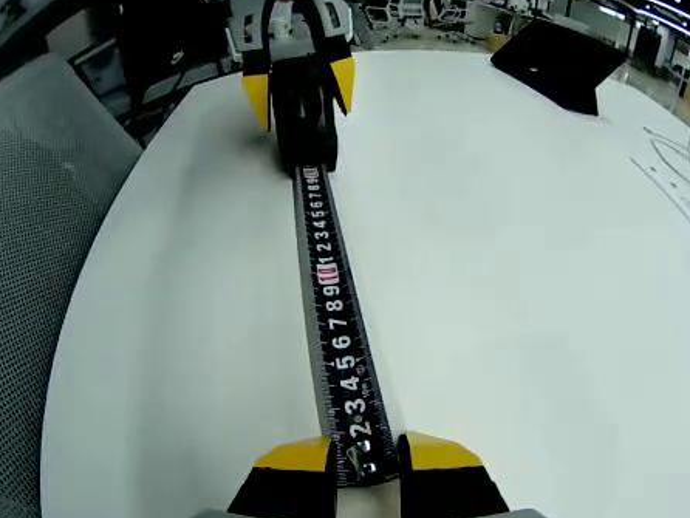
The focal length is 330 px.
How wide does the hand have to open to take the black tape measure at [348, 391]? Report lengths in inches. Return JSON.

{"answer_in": 1.0}

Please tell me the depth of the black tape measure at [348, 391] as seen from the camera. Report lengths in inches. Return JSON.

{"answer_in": 5.1}

